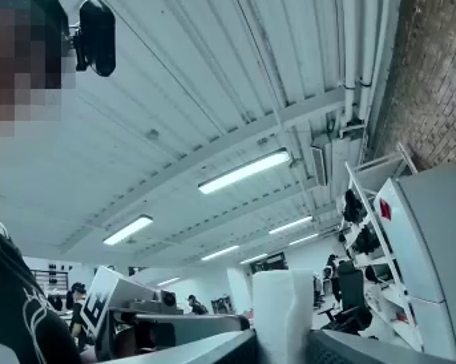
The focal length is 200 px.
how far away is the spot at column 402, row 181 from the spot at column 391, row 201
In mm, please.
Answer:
roughly 183 mm
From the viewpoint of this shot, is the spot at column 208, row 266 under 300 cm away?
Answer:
no
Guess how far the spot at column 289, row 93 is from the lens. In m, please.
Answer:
Around 2.37 m.
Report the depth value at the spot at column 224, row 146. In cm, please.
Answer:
It's roughly 278 cm from the lens.
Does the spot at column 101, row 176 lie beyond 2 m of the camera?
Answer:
yes
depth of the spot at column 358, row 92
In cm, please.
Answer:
The spot at column 358, row 92 sits about 199 cm away.
